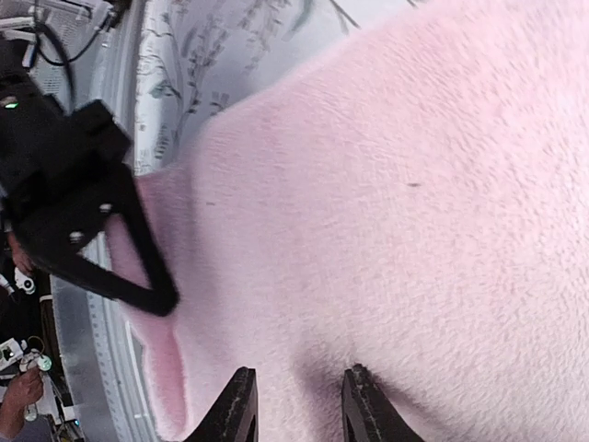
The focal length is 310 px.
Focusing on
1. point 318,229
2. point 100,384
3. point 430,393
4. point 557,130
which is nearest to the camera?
point 557,130

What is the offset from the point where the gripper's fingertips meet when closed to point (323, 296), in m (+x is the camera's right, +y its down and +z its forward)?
(0.009, -0.024, 0.019)

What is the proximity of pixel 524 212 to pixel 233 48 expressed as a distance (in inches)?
6.16

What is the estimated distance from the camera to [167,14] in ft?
0.72

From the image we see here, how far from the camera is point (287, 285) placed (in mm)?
122

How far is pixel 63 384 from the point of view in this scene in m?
0.55

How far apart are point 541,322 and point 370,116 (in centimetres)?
8.5

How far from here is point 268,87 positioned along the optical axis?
13.2cm

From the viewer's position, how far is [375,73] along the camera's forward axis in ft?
0.32

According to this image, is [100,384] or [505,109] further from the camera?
[100,384]

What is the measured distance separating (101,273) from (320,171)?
10.9 centimetres

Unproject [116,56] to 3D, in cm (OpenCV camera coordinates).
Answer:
(-22.3, -20.1, 31.0)

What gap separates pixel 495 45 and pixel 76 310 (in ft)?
1.66

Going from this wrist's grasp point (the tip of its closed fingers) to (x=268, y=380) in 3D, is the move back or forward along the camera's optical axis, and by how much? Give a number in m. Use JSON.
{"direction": "forward", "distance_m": 0.032}

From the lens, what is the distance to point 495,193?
3.04 inches

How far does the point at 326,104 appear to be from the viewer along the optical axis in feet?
0.37

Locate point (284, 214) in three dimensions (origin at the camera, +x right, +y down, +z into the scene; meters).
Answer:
(-0.004, -0.002, 0.124)

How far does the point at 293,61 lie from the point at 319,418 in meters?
0.15

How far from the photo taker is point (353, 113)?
0.348 feet

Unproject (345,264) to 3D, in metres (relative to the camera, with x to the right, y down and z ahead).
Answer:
(0.017, 0.016, 0.108)

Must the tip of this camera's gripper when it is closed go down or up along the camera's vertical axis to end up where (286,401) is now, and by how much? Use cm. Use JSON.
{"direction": "down", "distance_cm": 2.5}

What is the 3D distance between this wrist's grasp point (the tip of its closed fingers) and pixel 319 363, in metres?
0.02

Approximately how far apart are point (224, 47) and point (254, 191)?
0.09m

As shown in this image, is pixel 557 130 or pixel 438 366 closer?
pixel 557 130

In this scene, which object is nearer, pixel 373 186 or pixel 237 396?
pixel 237 396

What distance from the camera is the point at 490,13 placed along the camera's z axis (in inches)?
2.82

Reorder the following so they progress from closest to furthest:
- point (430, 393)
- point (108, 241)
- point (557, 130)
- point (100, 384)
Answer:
point (557, 130), point (430, 393), point (108, 241), point (100, 384)
